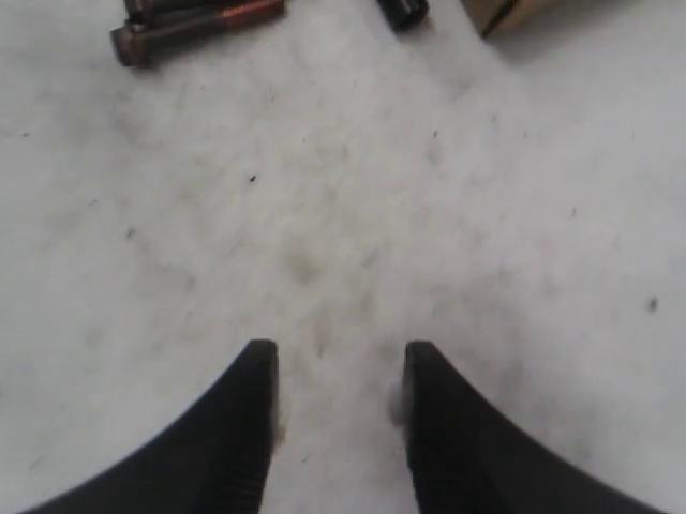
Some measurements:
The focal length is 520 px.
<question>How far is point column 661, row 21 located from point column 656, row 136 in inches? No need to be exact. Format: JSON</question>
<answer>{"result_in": 2}</answer>
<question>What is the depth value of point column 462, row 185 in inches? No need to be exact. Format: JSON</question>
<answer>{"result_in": 9}</answer>
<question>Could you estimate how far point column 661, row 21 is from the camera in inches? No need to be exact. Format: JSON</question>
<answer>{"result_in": 9}</answer>
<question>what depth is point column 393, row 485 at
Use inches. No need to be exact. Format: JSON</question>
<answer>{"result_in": 8}</answer>
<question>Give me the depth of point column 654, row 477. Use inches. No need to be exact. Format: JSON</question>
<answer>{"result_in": 9}</answer>
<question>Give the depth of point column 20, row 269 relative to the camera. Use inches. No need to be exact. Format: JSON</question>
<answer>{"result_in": 9}</answer>
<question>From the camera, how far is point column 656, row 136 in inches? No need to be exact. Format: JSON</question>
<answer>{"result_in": 9}</answer>
